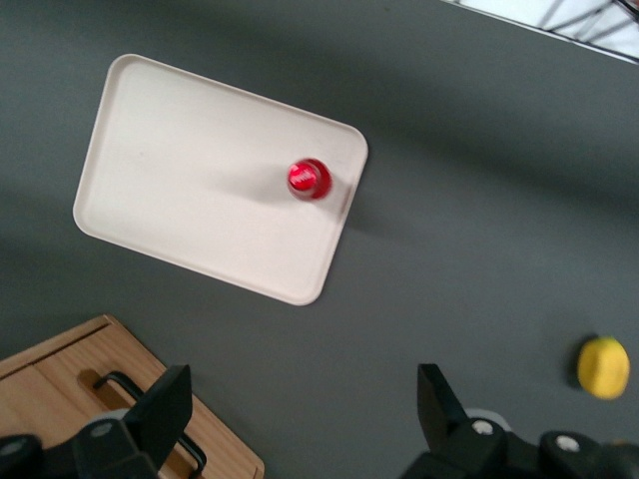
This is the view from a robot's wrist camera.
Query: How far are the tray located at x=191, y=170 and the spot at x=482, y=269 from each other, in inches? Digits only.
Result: 17.7
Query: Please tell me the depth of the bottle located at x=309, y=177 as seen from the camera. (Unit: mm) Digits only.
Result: 380
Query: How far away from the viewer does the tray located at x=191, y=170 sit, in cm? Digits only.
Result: 55.4
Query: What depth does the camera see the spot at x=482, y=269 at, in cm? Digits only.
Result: 56.5
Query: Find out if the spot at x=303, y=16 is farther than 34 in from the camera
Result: no
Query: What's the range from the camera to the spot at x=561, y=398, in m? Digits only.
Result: 0.584
